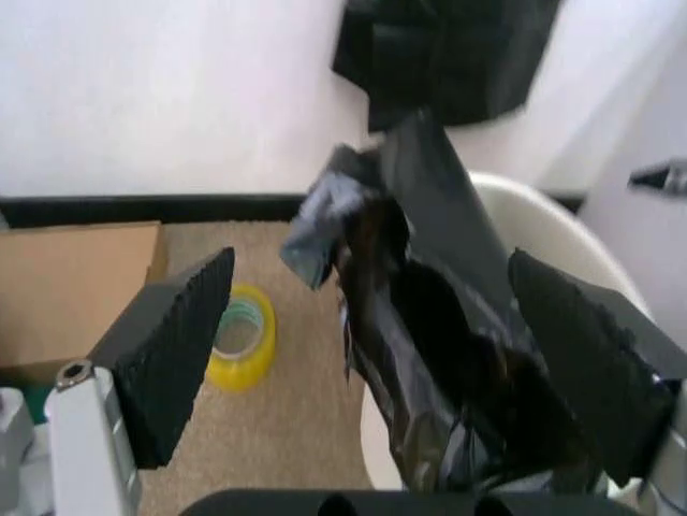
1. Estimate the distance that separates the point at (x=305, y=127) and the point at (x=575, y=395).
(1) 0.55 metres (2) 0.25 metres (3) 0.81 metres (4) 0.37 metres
1
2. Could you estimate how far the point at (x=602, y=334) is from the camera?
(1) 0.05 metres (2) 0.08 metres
2
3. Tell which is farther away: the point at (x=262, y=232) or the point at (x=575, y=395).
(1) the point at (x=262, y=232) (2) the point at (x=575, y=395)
1
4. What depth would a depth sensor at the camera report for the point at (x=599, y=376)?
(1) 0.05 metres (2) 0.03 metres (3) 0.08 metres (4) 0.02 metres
3
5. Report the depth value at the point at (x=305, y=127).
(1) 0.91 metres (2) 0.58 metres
2
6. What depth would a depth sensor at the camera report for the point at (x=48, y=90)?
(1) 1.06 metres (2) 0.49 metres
2
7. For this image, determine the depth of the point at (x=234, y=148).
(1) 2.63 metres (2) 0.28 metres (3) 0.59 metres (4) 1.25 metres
3
